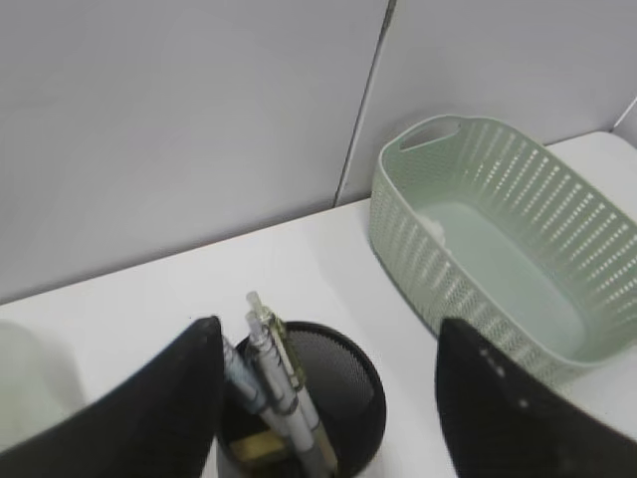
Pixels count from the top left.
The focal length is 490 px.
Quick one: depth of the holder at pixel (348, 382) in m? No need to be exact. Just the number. 0.27
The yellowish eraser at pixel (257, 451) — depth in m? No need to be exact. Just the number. 0.26
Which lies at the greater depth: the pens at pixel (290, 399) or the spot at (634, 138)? spot at (634, 138)
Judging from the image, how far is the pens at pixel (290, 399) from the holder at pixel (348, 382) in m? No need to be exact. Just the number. 0.04
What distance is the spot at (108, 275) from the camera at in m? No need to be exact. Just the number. 0.37
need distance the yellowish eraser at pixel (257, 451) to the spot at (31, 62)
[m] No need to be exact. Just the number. 0.23
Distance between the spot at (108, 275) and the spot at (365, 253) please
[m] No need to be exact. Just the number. 0.21
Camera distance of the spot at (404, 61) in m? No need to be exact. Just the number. 0.36
